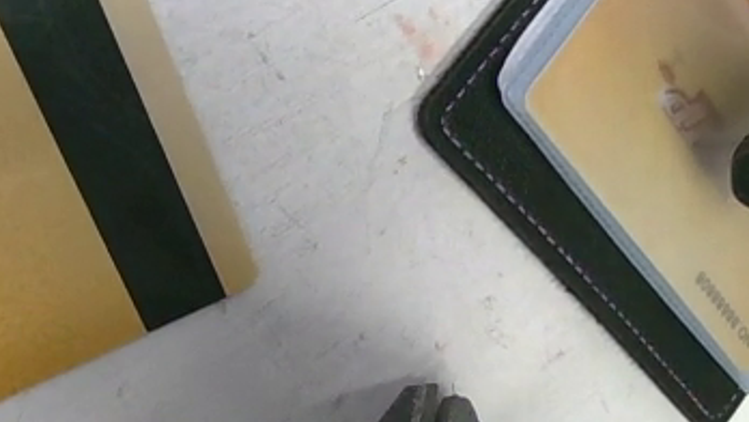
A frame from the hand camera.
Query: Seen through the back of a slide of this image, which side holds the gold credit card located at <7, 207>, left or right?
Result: Right.
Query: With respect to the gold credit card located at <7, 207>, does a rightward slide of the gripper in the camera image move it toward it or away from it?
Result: Away from it.
